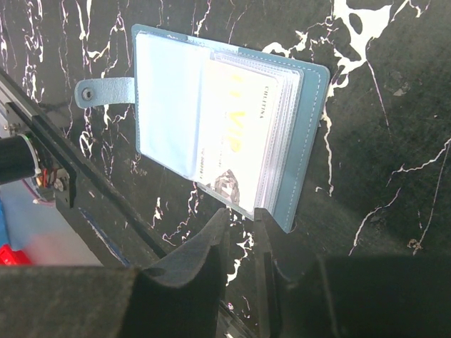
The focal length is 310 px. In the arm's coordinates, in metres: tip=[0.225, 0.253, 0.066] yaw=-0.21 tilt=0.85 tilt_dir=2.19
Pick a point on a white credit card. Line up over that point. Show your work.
White credit card: pixel (237, 89)
Going straight down, the gripper lands at: (290, 186)
Offset right in the image ≈ -0.036 m
Offset up in the image ≈ 0.054 m
Image right, in the arm's axes = (cos(yaw), sin(yaw)) = (cos(-0.21), sin(-0.21)) = (0.978, -0.208)
Image up, in the arm's axes = (-sin(yaw), cos(yaw)) = (0.208, 0.978)
Move = offset right × image right + offset up × image up = -0.036 × (0.978, -0.208) + 0.054 × (0.208, 0.978) = (-0.024, 0.060) m
Target = tip + move = (0.225, 0.253) + (-0.024, 0.060) = (0.201, 0.313) m
Distance to move = √((-0.024)² + 0.060²) = 0.065 m
Lined up before the move (within 0.02 m)? 0.065 ≥ 0.02, so no
